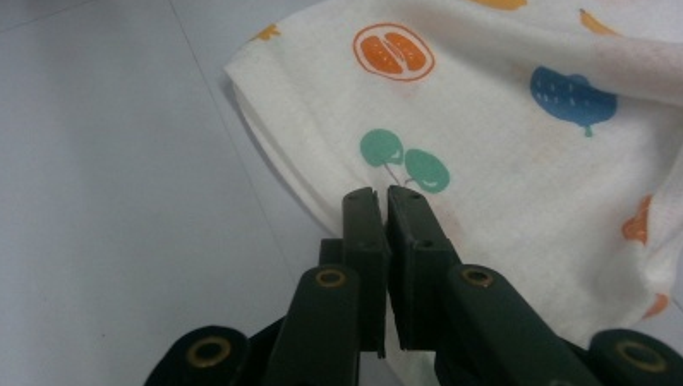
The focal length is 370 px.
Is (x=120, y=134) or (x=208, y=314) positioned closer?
(x=208, y=314)

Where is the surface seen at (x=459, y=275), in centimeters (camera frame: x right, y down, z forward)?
(2.2, 1.5, 6.9)

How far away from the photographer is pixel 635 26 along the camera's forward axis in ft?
0.466

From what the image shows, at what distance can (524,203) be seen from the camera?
0.098 metres

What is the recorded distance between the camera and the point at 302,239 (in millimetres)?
116

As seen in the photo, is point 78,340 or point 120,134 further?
point 120,134

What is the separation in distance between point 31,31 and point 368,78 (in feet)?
0.485

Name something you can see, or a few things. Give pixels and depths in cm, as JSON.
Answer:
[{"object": "trousers", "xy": [496, 120], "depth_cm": 11.4}]

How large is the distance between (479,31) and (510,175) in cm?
5.2

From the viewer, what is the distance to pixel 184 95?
0.142m

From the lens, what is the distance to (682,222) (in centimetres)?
9.2

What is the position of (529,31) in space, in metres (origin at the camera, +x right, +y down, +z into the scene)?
(0.059, -0.051, 0.116)

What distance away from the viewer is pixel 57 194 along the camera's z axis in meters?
0.128

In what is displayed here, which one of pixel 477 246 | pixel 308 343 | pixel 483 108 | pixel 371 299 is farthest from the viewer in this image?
pixel 483 108

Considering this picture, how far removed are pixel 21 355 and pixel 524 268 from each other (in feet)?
0.463

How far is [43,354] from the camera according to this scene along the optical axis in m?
0.107

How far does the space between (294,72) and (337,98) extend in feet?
0.061

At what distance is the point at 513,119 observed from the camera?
0.372 feet
